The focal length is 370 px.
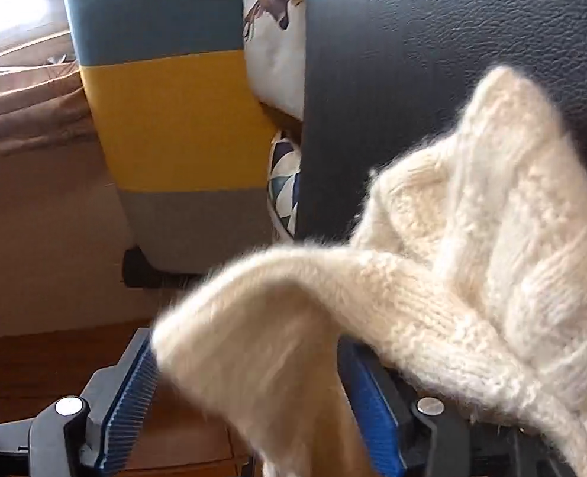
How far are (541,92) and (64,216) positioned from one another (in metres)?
1.416

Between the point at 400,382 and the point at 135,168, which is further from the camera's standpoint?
the point at 135,168

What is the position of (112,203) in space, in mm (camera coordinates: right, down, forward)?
(-647, -125, 1191)

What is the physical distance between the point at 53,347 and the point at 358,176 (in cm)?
183.5

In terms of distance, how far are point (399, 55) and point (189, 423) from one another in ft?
5.134

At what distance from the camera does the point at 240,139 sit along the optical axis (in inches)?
33.66

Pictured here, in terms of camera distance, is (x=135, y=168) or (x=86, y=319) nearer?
(x=135, y=168)

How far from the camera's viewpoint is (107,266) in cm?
136.3

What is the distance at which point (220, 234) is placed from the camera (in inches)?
42.22

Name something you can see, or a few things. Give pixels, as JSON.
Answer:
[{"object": "sweater", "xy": [511, 273]}]

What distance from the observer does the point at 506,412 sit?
70 mm

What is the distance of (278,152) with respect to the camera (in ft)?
2.718

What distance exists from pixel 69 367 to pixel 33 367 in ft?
0.688

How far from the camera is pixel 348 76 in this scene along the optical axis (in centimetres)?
18.5

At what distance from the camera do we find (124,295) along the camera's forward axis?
4.933 ft

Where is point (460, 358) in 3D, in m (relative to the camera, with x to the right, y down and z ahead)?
(0.043, 0.030, 0.081)

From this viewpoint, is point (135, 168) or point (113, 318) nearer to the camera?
point (135, 168)

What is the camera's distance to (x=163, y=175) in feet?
2.989
